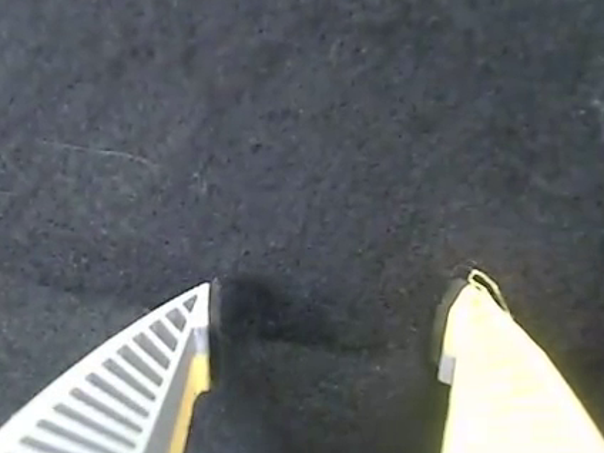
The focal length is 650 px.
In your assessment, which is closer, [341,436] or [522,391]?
[522,391]

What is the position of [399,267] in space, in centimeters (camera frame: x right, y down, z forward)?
(1.8, 0.8, 12.4)

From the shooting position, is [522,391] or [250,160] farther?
[250,160]

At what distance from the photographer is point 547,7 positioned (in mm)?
113

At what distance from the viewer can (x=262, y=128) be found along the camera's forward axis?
0.121m

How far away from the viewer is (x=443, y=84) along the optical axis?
11.7 cm

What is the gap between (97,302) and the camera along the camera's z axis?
0.131m

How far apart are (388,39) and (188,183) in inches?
1.79

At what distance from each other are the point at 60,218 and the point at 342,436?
7.1cm

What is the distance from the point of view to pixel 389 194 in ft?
0.398

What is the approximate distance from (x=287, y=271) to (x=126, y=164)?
0.038 metres

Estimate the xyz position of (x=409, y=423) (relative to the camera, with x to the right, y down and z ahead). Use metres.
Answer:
(0.021, 0.038, 0.129)

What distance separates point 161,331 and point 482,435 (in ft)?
0.172

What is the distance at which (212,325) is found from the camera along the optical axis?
0.119 meters

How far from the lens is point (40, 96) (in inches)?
4.89

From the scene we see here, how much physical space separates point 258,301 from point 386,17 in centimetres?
5.8

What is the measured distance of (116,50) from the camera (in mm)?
121

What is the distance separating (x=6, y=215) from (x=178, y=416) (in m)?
0.059

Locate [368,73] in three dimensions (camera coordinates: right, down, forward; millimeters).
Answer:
(12, -28, 118)

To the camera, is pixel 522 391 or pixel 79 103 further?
pixel 79 103

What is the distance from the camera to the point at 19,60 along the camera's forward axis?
0.405 ft
